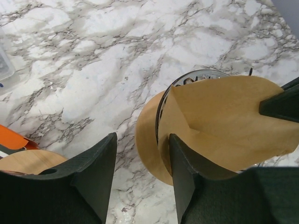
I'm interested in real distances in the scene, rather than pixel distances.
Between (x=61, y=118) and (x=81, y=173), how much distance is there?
0.947 feet

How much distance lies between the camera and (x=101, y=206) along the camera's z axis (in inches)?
3.98

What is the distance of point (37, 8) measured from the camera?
1.172ft

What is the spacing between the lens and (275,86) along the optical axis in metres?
0.15

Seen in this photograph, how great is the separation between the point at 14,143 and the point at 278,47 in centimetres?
60.0

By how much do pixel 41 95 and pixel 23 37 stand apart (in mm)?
119

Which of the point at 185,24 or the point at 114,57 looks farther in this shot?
the point at 185,24

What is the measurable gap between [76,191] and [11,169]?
19.5 centimetres

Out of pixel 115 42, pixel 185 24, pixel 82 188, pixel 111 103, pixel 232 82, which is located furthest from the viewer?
pixel 185 24

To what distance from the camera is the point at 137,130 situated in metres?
0.21

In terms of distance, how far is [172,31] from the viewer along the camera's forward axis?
409 mm

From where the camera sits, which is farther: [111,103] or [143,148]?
[111,103]

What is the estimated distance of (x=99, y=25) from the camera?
0.38 m

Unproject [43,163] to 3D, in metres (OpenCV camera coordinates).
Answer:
(-0.127, 0.059, 0.215)

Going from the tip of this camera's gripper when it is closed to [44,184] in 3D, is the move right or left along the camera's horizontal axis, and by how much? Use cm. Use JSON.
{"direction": "left", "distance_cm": 2.1}

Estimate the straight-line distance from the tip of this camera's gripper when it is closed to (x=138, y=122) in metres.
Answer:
0.06

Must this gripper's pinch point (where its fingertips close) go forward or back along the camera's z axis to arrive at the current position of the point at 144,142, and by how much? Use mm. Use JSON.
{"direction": "forward", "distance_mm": 60}

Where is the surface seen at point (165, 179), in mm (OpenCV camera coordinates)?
(17, 74, 206)

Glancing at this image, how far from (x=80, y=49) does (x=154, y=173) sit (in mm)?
286

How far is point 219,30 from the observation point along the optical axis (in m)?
0.44

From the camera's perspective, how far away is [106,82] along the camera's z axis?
1.171 ft

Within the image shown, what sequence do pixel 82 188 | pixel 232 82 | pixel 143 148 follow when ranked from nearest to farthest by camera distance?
pixel 82 188 < pixel 232 82 < pixel 143 148

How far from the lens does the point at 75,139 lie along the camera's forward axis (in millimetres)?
327

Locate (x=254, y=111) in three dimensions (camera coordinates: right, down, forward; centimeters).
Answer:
(9.2, -0.3, 16.2)

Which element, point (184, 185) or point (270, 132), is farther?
point (270, 132)

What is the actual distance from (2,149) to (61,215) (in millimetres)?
265

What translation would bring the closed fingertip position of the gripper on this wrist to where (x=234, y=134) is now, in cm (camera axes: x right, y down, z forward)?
(8.5, 0.0, 2.2)
